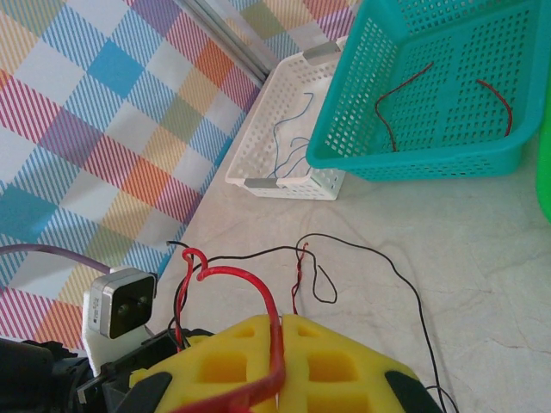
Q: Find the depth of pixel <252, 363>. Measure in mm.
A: about 68 mm
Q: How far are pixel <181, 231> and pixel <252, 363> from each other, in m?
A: about 0.821 m
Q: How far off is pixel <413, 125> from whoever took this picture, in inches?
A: about 19.6 in
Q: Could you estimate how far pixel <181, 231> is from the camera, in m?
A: about 0.857 m
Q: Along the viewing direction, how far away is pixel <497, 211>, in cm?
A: about 37.2 cm
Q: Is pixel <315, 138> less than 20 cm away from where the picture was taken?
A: no
